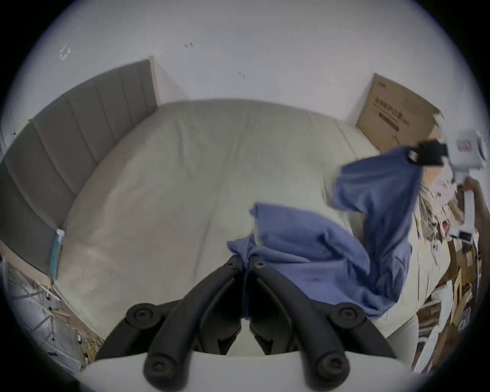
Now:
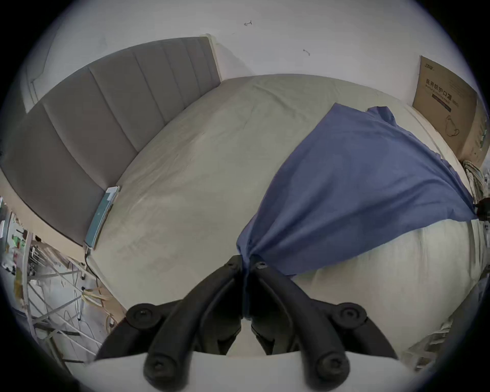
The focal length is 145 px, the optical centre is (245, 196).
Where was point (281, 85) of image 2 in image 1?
[201, 119]
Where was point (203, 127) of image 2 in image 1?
[117, 179]
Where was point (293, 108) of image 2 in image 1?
[188, 158]
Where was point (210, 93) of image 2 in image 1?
[141, 125]
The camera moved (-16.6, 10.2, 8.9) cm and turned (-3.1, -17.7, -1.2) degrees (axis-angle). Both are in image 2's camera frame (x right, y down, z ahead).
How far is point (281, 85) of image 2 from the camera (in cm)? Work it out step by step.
Same point in image 1: (201, 119)
Lens distortion: too large to triangulate
Estimated depth: about 49.6 cm
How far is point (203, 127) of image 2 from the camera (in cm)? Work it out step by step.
Same point in image 1: (117, 179)
Lens distortion: too large to triangulate
Estimated depth: about 34.8 cm
